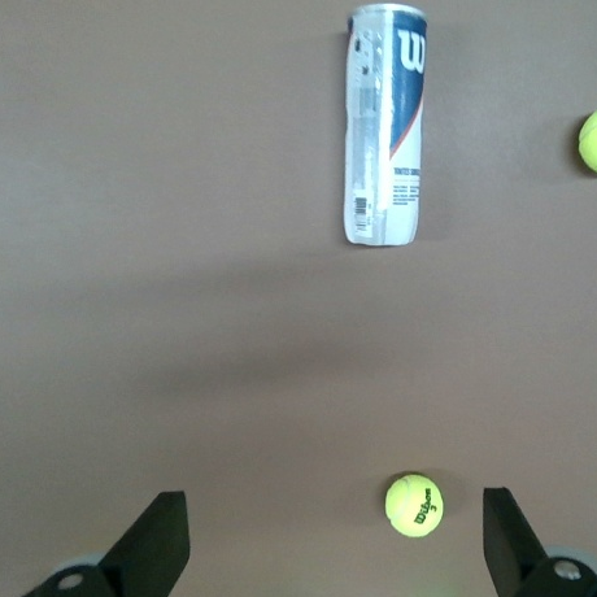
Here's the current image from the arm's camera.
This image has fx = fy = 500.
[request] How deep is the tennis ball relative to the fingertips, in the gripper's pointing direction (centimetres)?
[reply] 39.3
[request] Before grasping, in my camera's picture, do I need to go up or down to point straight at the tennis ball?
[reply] down
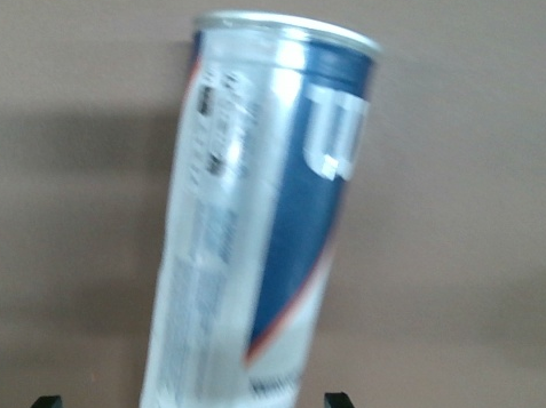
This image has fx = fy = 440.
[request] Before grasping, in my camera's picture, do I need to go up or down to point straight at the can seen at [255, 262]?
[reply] up
